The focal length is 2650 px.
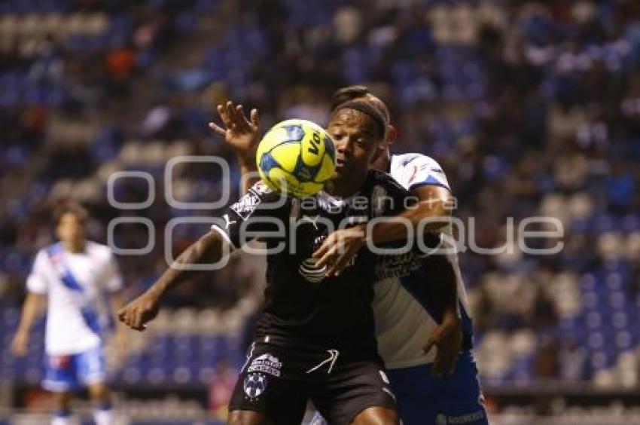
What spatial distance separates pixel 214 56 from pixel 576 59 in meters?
9.24

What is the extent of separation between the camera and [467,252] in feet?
124

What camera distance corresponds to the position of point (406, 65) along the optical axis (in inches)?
1786

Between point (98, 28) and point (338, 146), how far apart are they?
40359 mm

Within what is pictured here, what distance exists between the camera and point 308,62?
150 feet

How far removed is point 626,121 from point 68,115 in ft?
40.9

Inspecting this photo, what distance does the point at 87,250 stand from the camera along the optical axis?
90.2 feet

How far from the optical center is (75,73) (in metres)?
50.4

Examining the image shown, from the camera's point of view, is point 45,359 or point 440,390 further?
point 45,359

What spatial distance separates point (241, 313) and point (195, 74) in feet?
36.7

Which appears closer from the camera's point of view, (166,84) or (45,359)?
(45,359)

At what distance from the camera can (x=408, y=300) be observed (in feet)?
46.9

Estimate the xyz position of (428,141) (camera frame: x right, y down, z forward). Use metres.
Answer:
(1.73, -1.13, 42.09)

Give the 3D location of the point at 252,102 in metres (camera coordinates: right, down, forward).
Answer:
(-1.14, -1.85, 44.81)

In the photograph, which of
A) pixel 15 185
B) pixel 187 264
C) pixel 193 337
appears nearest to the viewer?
pixel 187 264

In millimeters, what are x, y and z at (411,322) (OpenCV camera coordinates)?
(496, 598, 14367)

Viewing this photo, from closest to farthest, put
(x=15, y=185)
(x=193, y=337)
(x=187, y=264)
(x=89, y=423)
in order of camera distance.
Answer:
(x=187, y=264) < (x=89, y=423) < (x=193, y=337) < (x=15, y=185)

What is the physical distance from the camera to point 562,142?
4116 cm

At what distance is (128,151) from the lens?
46.7 m

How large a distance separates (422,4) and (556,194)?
930 centimetres

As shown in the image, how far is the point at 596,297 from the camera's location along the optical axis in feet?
122

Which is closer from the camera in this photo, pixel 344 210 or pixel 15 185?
pixel 344 210

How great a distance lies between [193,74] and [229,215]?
35954 millimetres
